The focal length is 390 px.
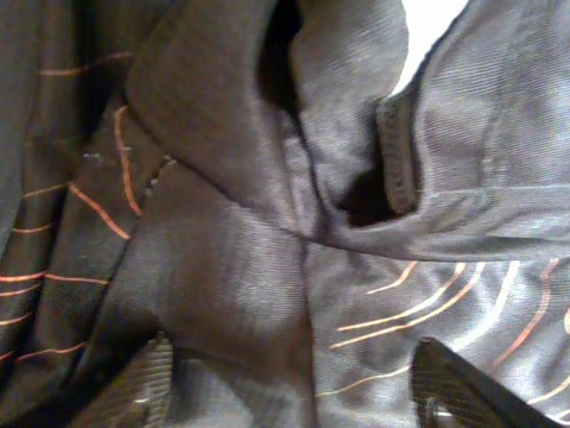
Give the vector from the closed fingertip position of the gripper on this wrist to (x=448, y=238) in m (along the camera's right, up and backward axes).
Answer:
(0.042, 0.028, -0.007)

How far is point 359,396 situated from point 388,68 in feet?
0.30

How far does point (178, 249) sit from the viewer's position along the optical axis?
0.283ft

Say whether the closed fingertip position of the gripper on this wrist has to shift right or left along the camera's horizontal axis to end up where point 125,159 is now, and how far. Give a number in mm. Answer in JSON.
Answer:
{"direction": "left", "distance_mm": 35}

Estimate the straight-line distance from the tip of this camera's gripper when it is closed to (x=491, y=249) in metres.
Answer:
0.06

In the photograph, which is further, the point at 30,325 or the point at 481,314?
the point at 481,314

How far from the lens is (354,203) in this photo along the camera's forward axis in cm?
9.4

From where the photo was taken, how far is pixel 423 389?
88mm

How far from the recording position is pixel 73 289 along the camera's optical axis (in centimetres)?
8.6

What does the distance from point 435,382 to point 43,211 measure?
0.295ft

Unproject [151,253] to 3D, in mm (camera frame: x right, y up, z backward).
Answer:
(-30, -9, -87)

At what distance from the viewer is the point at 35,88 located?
73 mm

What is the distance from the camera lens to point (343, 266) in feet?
0.33

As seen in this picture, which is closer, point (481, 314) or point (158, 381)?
point (158, 381)

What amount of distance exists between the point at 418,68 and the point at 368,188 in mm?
29

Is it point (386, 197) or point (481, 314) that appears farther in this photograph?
point (481, 314)

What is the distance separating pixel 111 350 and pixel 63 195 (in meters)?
0.04

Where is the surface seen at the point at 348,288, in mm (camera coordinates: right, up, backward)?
(17, -20, -104)

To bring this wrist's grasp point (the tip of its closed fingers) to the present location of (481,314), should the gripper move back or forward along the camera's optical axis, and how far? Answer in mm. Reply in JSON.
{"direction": "forward", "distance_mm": 20}

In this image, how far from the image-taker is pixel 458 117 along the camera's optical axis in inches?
3.53

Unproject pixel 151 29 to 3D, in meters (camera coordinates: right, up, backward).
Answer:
(-0.025, 0.035, -0.074)

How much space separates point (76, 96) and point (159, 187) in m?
0.02

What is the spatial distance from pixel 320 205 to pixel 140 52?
0.05m

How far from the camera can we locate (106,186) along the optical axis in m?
0.08

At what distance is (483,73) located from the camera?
8.8 centimetres

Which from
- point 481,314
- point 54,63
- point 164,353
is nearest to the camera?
point 54,63

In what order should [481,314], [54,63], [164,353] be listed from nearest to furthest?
[54,63] < [164,353] < [481,314]
